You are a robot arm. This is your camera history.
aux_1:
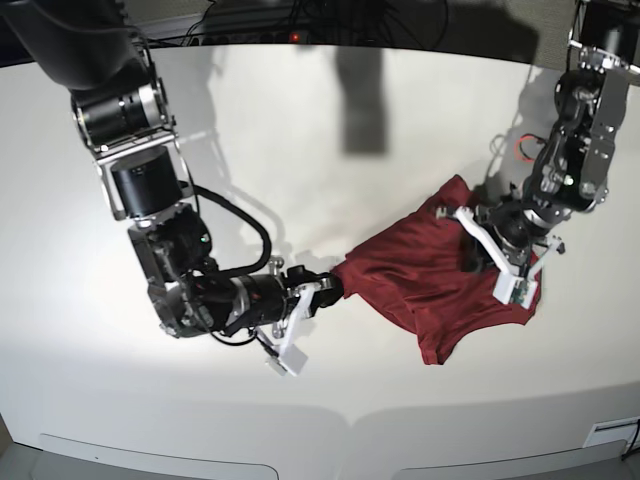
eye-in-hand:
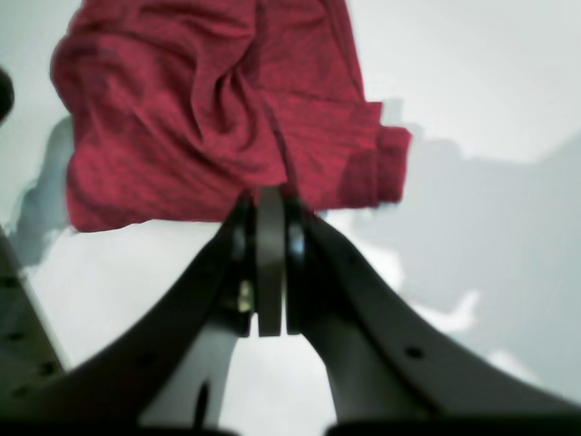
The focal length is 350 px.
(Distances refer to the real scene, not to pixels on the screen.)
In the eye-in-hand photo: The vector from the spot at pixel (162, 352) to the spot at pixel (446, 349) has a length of five centimetres.
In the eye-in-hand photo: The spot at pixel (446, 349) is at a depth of six centimetres.
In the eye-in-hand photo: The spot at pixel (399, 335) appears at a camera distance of six centimetres.
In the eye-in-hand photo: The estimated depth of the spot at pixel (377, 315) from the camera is seven centimetres.
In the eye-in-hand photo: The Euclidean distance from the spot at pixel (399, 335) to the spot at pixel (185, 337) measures four centimetres.
